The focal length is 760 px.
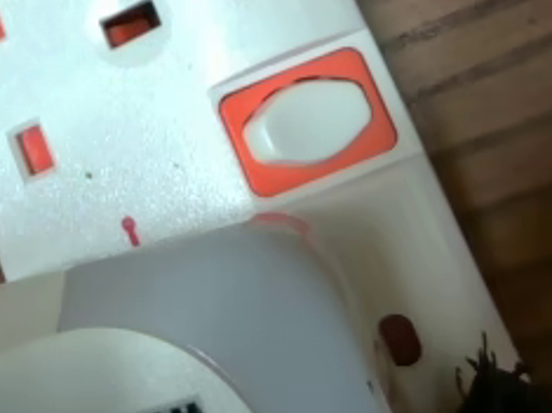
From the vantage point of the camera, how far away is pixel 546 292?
0.428ft

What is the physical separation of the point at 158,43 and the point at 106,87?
10mm

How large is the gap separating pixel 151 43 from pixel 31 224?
0.03 meters

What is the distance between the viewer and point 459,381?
0.11m

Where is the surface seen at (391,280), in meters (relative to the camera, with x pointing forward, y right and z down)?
(0.110, 0.015, 0.010)

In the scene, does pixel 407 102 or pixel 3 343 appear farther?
pixel 407 102

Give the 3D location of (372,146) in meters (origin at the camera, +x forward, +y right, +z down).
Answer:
(0.112, 0.013, -0.009)

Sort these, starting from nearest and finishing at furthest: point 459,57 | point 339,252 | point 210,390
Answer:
point 210,390, point 339,252, point 459,57

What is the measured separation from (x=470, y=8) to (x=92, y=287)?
7.9 centimetres

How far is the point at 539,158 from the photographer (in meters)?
0.13

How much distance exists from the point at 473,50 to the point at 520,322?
43 mm

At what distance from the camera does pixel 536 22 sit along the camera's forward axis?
128 millimetres

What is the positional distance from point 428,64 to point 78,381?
0.08 meters

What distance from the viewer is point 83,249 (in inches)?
4.49

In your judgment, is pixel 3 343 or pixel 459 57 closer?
pixel 3 343

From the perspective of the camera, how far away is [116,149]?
4.40 inches

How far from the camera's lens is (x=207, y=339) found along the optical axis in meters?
0.08

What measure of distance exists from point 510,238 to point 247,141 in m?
0.05

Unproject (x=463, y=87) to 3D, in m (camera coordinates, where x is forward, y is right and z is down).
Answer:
(0.130, 0.029, -0.019)

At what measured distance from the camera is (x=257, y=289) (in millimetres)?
81

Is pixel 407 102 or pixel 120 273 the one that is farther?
pixel 407 102

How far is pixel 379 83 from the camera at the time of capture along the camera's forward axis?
11.4cm

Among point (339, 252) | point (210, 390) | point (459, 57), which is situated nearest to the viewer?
point (210, 390)
